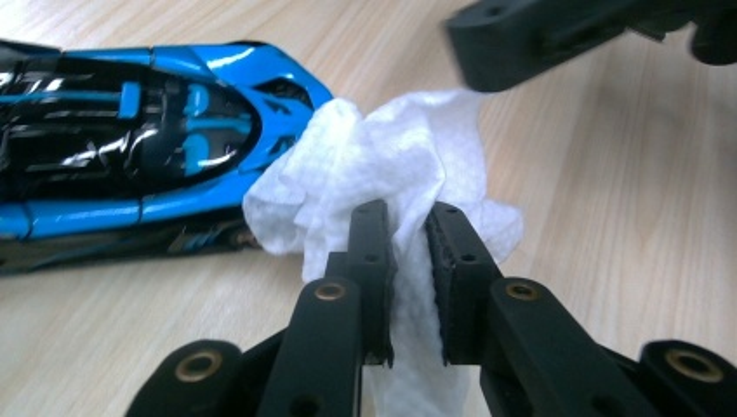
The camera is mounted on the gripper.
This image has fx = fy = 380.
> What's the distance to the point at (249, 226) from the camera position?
Approx. 0.103 m
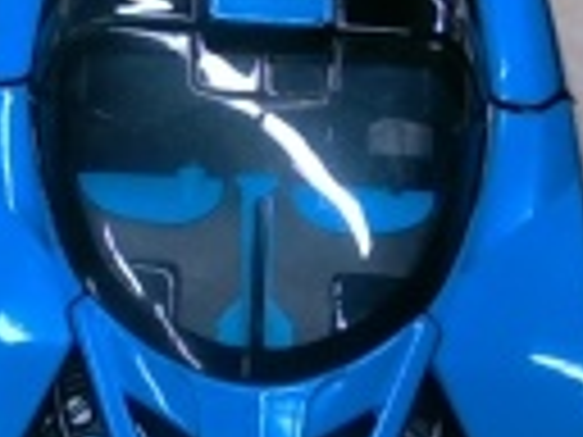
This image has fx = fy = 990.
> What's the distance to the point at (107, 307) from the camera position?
Approx. 0.076 m
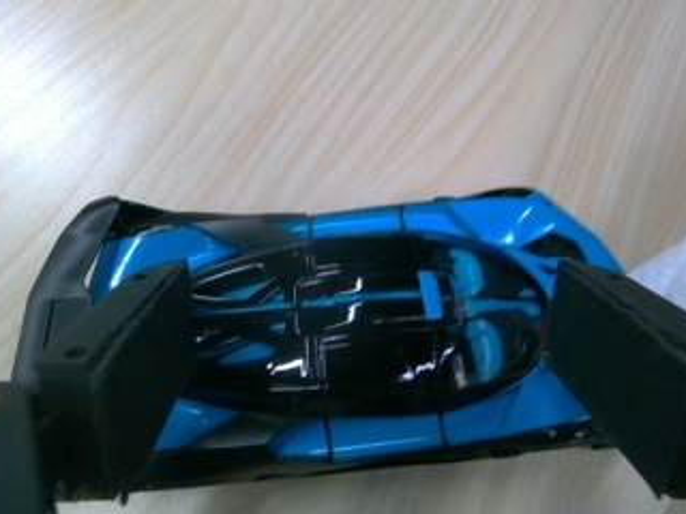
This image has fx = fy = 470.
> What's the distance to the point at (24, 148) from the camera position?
Approx. 0.161 m
